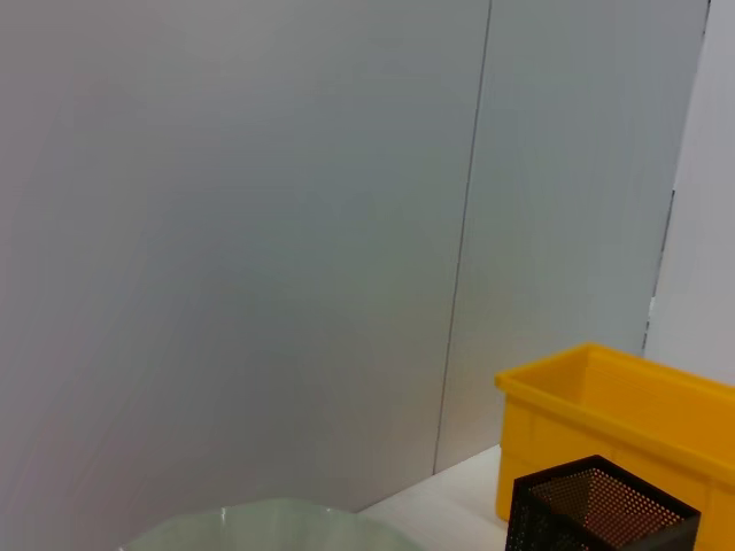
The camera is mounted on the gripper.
Input: How far from the camera would you say the fruit plate near (x=254, y=522) is? Give it in mm.
Output: 440 millimetres.
Input: From where this photo was taken, how far away is the yellow trash can near (x=620, y=426)? Give it in mm.
Output: 451 millimetres.
Input: Tell me the distance from the camera to the spot at pixel (x=654, y=417). Give it in mm.
Output: 564 millimetres.
Input: Distance, the yellow trash can near (x=620, y=426) to the fruit plate near (x=254, y=522)? Give it in mm.
Output: 240 millimetres.
Input: Tell me the distance from the viewpoint to the spot at pixel (x=686, y=424). Give it in mm.
Output: 546 millimetres.
